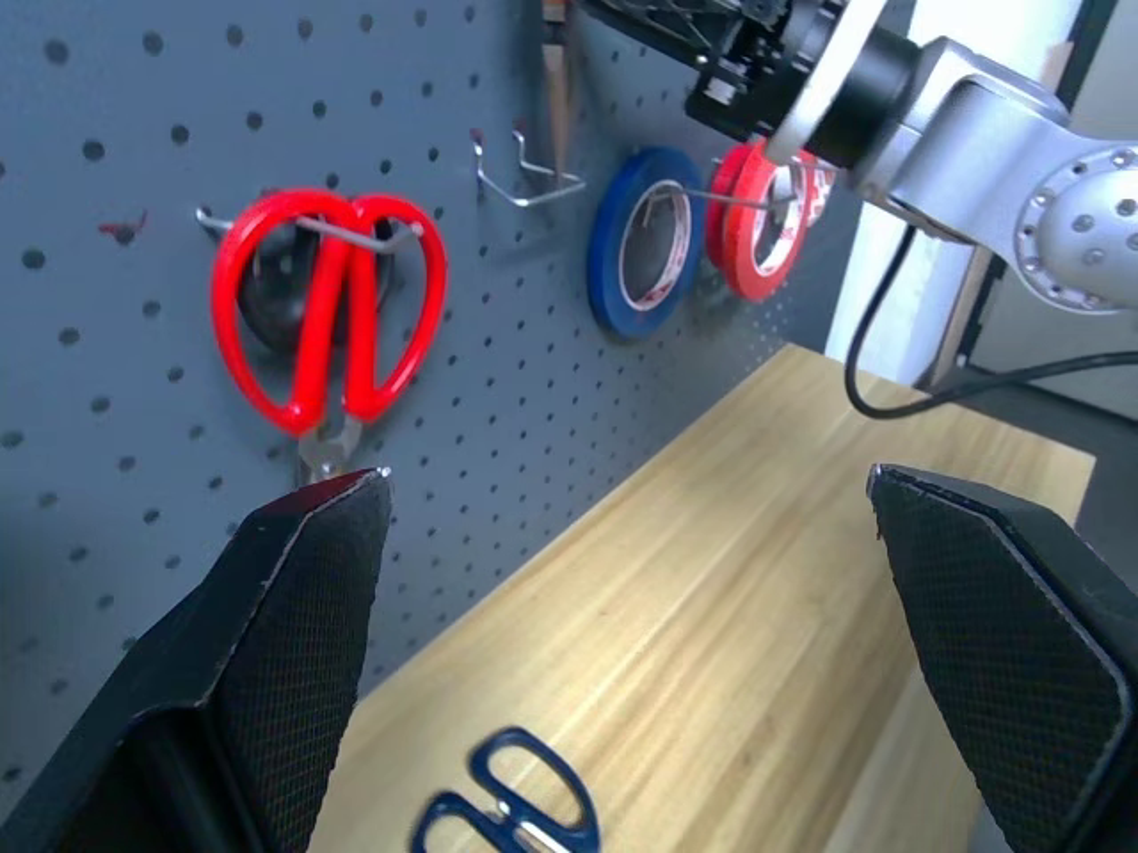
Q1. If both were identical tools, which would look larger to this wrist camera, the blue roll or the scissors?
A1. the scissors

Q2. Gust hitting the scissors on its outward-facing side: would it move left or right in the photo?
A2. right

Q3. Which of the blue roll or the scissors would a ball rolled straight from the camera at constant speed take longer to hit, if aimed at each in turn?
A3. the blue roll

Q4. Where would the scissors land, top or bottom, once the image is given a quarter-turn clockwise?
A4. top

